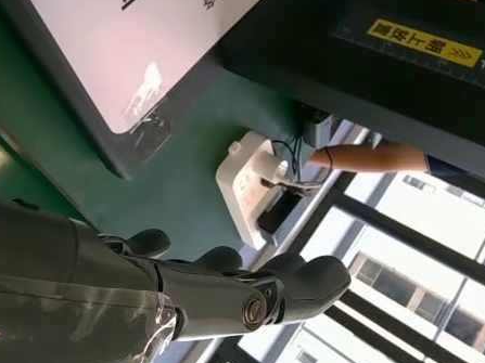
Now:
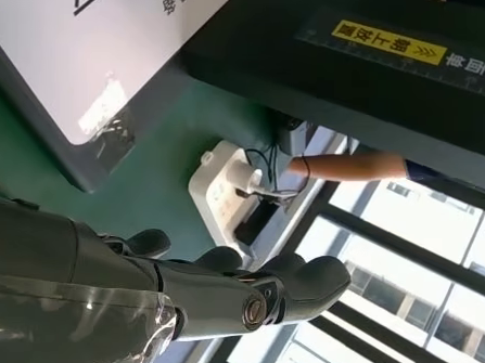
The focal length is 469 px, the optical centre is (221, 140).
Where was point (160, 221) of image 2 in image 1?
[187, 209]
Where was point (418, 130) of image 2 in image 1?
[450, 131]
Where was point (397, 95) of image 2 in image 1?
[431, 96]
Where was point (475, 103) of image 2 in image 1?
out of view
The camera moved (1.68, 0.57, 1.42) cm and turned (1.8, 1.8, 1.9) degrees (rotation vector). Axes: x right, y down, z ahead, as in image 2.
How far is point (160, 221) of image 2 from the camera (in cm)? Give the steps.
Same point in image 1: (187, 209)
Lens distortion: small
With the camera's turn undone = (187, 209) rotated by (-1.8, -1.8, -1.9) degrees = (175, 226)
Parallax in x = 175 − 160 = 15 px
Pixels from centre = 175 − 221 = -46 px
Depth = (focal length × move right − pixels from centre × move ahead) / parallax = (469 × 1.68 − (-46) × 1.42) / 15 = (787.92 − (-65.32)) / 15 = 853.24 / 15 = 56.9 cm
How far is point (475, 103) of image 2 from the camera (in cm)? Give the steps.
Same point in image 1: out of view, so can't triangulate
Estimated depth ≈ 33.8 cm
